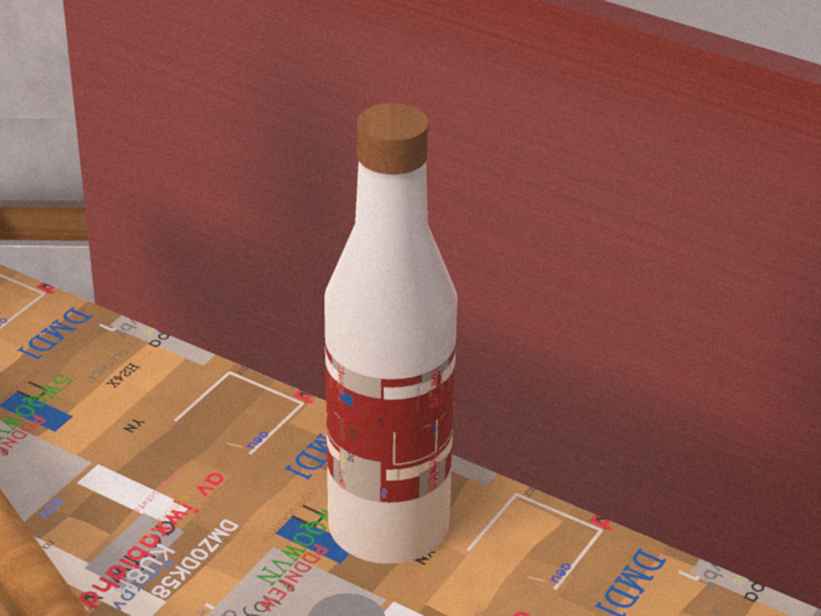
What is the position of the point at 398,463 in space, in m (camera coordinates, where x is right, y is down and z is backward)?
(-0.006, 0.072, -0.895)

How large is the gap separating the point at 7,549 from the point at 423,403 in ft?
0.681

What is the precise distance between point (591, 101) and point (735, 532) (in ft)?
0.986

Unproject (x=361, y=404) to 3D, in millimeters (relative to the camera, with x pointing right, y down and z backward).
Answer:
(-22, 44, -877)

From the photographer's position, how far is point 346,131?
122.0 centimetres

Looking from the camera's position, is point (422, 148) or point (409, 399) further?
point (409, 399)

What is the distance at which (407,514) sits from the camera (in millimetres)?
916

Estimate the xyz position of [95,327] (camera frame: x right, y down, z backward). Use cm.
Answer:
(-17.6, 1.1, -107.8)

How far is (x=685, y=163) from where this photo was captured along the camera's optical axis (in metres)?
1.091

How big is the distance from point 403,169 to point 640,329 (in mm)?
391

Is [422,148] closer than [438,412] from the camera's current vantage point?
Yes

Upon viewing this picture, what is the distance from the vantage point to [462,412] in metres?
1.297

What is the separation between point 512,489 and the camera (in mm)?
977

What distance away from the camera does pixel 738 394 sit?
1157mm

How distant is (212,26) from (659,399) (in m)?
0.369

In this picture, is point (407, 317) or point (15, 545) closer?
point (407, 317)

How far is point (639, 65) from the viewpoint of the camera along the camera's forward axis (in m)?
1.073

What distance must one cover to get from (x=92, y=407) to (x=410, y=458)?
8.35 inches

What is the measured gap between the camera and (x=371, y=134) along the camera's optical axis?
81.0 cm

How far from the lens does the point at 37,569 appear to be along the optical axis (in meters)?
0.891

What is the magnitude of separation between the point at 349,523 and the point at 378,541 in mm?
16
